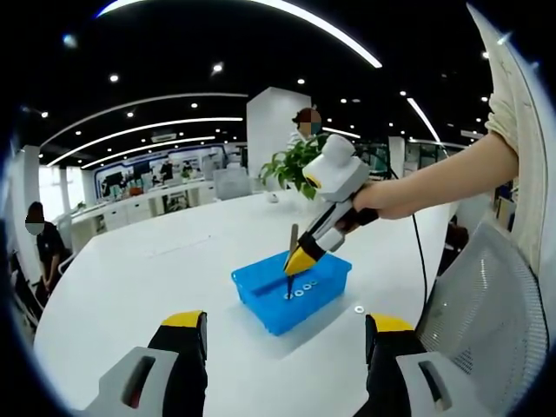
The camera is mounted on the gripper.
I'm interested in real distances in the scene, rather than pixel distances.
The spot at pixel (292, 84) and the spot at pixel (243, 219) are 3.25 m apart.
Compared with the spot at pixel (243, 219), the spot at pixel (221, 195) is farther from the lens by 1.30 m.
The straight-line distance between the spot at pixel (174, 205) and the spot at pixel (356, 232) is 4.57 m.
